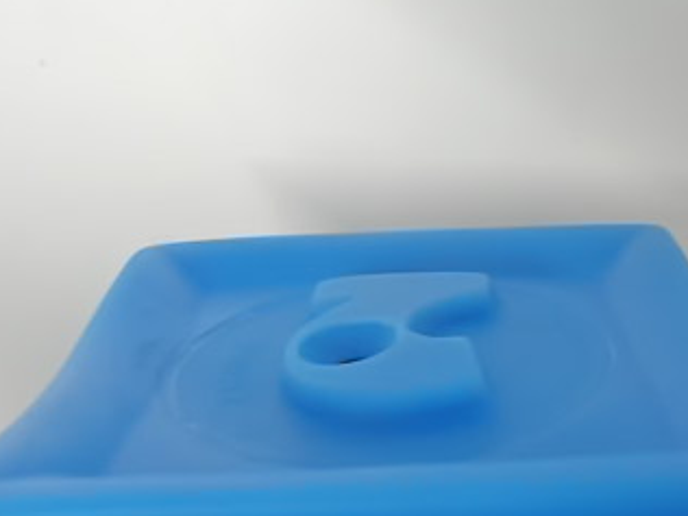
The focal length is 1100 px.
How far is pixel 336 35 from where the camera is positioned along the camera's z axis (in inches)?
5.43

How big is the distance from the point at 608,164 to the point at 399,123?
2.7 cm

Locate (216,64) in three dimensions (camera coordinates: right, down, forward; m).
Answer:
(-0.016, -0.024, 0.140)

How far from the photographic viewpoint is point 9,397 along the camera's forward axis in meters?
0.156

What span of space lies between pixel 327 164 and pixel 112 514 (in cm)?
7.6

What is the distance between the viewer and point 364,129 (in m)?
0.141

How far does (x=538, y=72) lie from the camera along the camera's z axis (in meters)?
0.137

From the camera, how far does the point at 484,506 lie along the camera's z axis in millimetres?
72

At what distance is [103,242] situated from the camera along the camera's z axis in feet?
0.486

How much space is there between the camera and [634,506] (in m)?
0.072

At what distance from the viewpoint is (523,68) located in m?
0.137

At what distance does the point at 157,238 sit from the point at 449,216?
0.038m

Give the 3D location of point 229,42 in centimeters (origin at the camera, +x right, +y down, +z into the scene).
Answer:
(-1.4, -2.7, 13.9)

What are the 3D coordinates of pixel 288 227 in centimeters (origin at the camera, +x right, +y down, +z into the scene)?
(-0.7, -0.4, 14.6)

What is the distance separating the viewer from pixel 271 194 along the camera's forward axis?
14.4 centimetres

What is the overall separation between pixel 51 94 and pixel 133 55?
0.012 m
